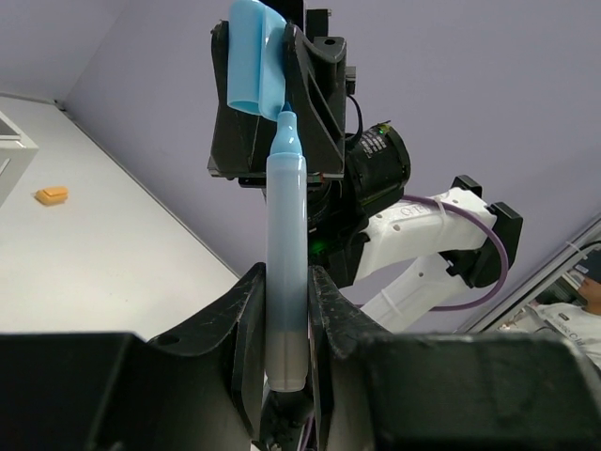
please estimate depth for the spot at (49, 151)
24.9 inches, roughly.
please estimate depth for the spot at (572, 81)
25.8 inches, roughly.
please estimate depth for the light blue highlighter @ (285, 216)
4.9 inches, roughly.
please estimate depth for the blue cap @ (254, 56)
5.1 inches, roughly.
please estimate depth for the spot at (46, 159)
24.0 inches, roughly.
please estimate depth for the spot at (119, 84)
31.8 inches, roughly.
